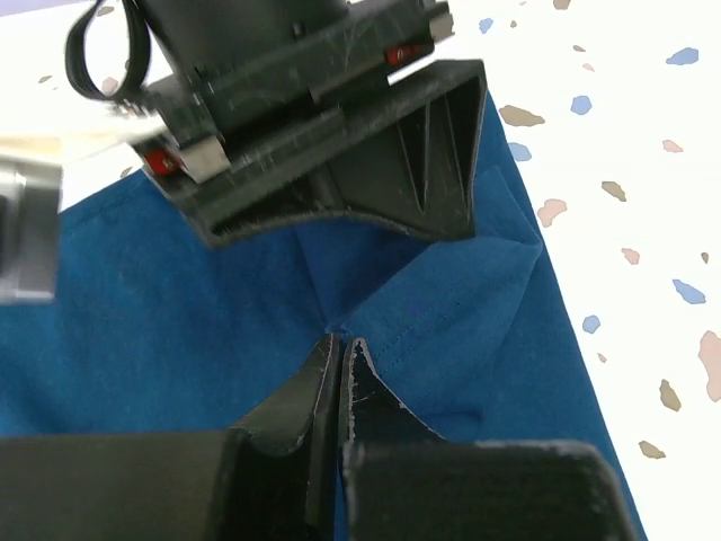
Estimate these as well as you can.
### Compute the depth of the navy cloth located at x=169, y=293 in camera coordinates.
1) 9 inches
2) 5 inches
1) 9 inches

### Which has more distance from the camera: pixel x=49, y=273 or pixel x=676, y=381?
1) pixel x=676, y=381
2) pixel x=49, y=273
1) pixel x=676, y=381

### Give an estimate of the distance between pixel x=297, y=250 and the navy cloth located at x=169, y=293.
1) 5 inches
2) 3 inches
2) 3 inches

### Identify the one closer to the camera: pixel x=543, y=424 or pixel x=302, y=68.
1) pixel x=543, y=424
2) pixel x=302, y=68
2) pixel x=302, y=68

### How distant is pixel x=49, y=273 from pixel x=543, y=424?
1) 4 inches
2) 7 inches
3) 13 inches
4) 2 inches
2) 7 inches

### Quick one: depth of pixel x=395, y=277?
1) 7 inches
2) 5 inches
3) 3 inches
1) 7 inches

